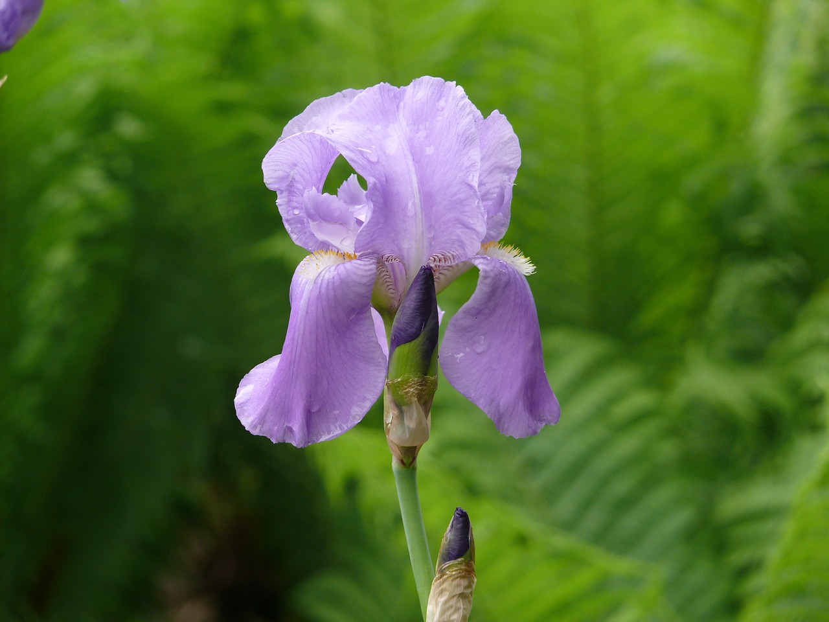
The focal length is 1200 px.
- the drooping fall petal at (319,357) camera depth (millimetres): 345
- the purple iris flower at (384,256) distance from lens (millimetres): 366
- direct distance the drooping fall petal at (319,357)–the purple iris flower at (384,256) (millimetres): 40
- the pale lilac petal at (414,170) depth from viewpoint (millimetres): 366
